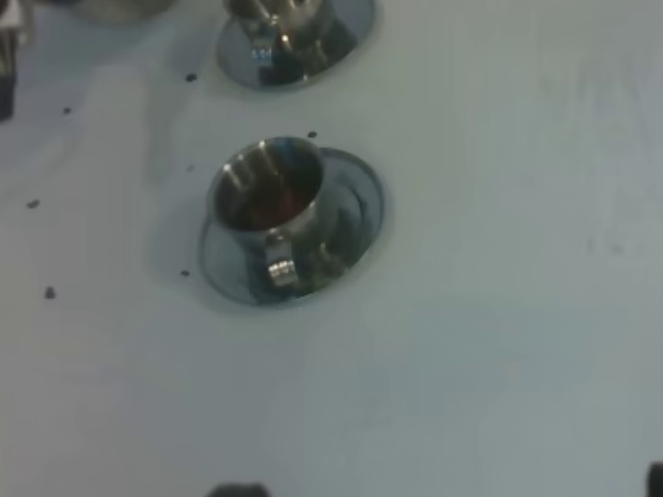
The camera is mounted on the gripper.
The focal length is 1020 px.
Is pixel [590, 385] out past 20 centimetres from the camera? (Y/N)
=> Y
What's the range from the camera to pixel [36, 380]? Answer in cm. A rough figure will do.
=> Roughly 50 centimetres.
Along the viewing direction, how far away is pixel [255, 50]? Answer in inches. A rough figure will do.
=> Approximately 23 inches.
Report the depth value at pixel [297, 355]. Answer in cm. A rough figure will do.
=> Roughly 46 centimetres from the viewpoint.
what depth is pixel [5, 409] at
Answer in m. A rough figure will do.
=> Maybe 0.50 metres.
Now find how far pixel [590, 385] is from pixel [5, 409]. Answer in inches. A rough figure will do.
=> Close to 11 inches.
